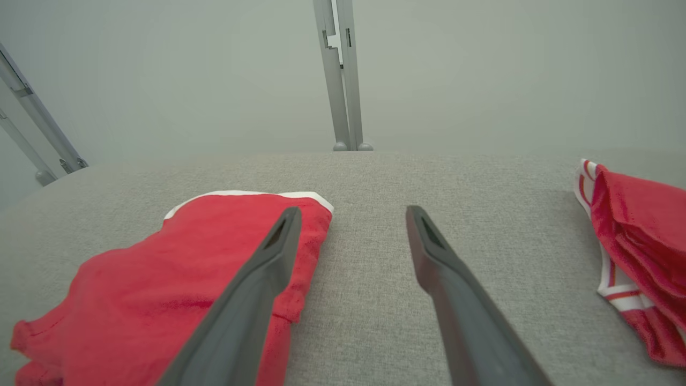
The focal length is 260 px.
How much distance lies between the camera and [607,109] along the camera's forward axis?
0.53m

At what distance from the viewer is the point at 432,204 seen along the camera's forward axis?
261 mm

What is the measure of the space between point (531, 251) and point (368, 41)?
513mm

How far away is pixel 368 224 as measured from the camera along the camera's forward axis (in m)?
0.25

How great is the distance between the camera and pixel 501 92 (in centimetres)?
55.9

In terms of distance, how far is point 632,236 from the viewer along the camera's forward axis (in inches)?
6.69

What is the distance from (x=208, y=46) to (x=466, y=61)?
59.2cm

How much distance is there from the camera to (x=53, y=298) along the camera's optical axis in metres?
0.22

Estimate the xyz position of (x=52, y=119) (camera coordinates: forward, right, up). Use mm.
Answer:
(860, -1006, 248)

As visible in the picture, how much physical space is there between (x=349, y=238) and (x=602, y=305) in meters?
0.18

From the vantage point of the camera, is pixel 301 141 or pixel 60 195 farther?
pixel 301 141

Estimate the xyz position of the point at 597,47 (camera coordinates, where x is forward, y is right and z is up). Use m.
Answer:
(0.477, 0.479, 0.273)

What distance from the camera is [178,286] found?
154mm

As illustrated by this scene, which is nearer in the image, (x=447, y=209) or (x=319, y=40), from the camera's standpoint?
(x=447, y=209)

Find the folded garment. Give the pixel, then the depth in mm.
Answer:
(161, 289), 152 mm

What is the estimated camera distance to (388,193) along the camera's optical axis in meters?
0.28

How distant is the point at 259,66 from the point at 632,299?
2.360 ft

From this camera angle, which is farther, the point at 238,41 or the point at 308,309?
the point at 238,41
